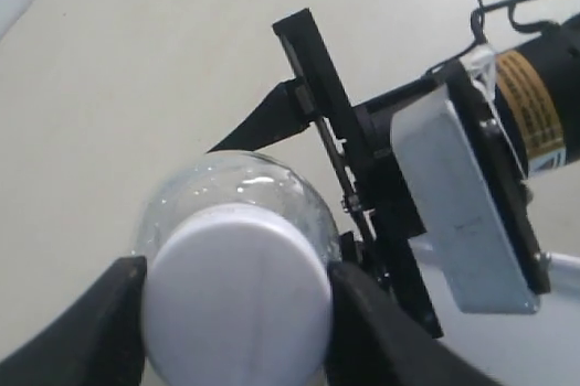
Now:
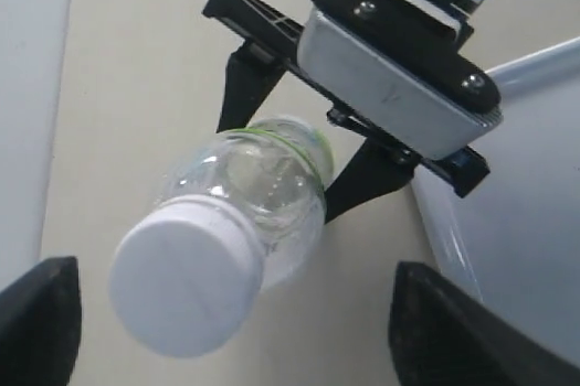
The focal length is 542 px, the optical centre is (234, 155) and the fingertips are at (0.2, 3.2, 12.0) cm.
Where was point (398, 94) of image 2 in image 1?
[477, 229]
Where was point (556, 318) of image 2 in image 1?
out of view
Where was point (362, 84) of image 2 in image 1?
[451, 198]
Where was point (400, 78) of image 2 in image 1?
[491, 216]
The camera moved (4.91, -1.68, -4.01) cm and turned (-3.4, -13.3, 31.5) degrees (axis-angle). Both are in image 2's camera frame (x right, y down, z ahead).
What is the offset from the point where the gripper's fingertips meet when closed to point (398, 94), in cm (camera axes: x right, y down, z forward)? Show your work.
In image 1: (477, 229)
Lens distortion: small
With the camera's turn undone = (477, 229) rotated by (3.4, 13.3, -31.5) degrees = (638, 11)
Shift in x = 638 - 398 = 240 px
Pixels from centre = 638 - 234 = 404 px
Depth = (focal length · move right - pixels from centre · move ahead) / shift = (542 · 4.91 - 404 · (-4.01)) / 240 = (2661.22 - (-1620.04)) / 240 = 4281.26 / 240 = 17.8 cm
Right of the camera = (x - centre x) · depth / focal length = (398 - 234) · 17.8 / 542 = 5.4 cm
Down from the camera = (y - centre y) · depth / focal length = (94 - 155) · 17.8 / 542 = -2.0 cm
Offset = (right, down, depth) - fingertips = (5.4, -2.0, 17.8) - (0.2, 3.2, 12.0) = (5.2, -5.2, 5.8) cm
Would closing now pinch that exact spot? no
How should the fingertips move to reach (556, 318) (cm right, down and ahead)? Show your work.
In image 1: out of view, so can't triangulate
Depth by eye ≈ 28.5 cm
Right of the camera ≈ 16.7 cm
Down from the camera ≈ 8.4 cm
Offset = (right, down, depth) - fingertips = (16.7, 8.4, 28.5) - (0.2, 3.2, 12.0) = (16.5, 5.2, 16.5) cm
Would closing now pinch that exact spot? no
